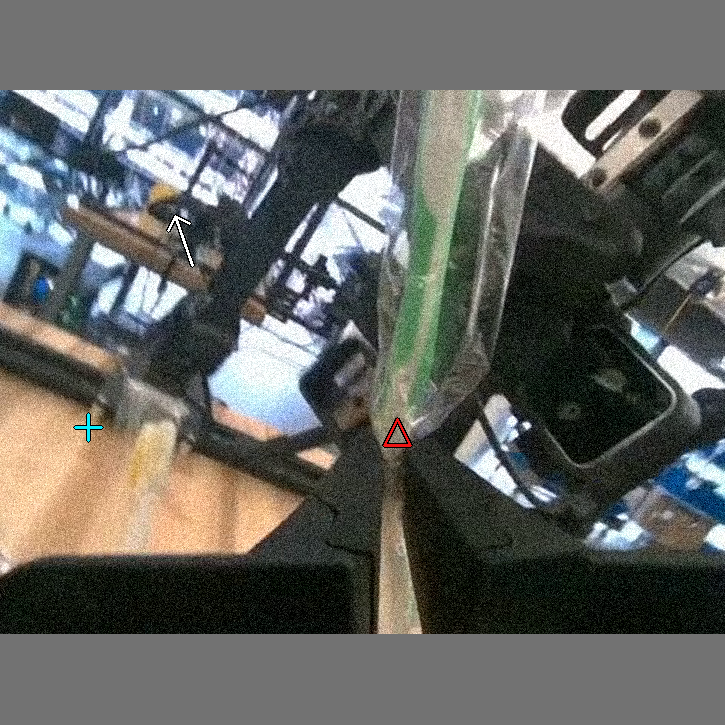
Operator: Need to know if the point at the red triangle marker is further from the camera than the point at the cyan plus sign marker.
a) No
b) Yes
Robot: a) No
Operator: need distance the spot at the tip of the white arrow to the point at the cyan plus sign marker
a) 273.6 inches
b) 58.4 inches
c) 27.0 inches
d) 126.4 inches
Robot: b) 58.4 inches
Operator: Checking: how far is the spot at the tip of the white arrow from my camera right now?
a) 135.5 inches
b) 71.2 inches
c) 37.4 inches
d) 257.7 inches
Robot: b) 71.2 inches
